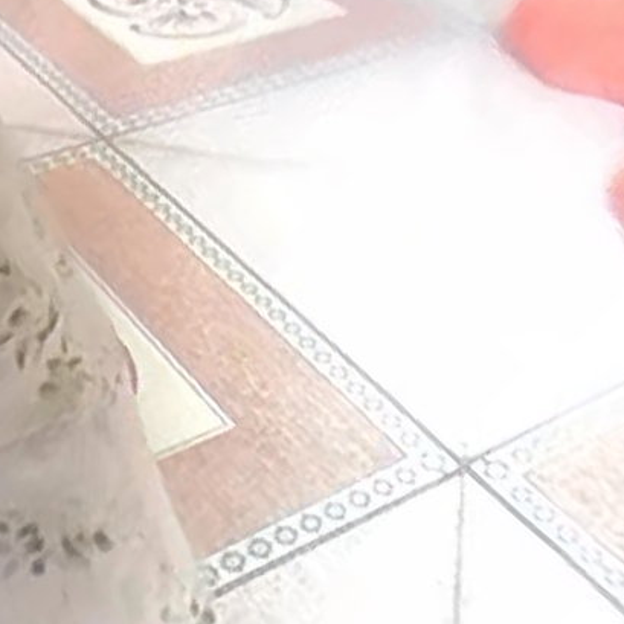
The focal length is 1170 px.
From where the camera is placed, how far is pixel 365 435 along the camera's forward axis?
696 mm

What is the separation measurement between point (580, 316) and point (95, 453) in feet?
2.32

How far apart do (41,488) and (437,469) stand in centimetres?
44.5

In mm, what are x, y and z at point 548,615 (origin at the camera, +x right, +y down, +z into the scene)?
(116, 149, 613)

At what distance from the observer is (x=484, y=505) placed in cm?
66.1

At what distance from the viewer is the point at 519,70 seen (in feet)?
3.48

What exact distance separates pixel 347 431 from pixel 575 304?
30.2 centimetres

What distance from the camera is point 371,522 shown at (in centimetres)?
64.8

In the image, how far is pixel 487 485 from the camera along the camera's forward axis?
671 millimetres

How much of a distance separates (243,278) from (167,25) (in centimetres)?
40.6

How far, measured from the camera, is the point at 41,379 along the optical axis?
0.26m

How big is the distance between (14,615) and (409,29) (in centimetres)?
98.0

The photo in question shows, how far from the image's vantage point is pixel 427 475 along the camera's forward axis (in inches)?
26.58

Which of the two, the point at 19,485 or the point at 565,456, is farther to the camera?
the point at 565,456

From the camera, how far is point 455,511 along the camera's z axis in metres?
0.66

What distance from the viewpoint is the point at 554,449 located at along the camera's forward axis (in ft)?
2.31

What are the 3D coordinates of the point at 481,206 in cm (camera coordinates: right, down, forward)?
(15.2, -9.6, 107.5)

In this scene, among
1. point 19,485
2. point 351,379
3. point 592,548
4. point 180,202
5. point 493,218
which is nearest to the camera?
point 19,485

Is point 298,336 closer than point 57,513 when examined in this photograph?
No

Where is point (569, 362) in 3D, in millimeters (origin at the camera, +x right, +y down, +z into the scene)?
(197, 37, 934)

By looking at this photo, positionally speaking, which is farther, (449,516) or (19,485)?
(449,516)

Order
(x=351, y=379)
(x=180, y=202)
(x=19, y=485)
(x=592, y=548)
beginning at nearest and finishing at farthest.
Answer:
(x=19, y=485), (x=592, y=548), (x=351, y=379), (x=180, y=202)
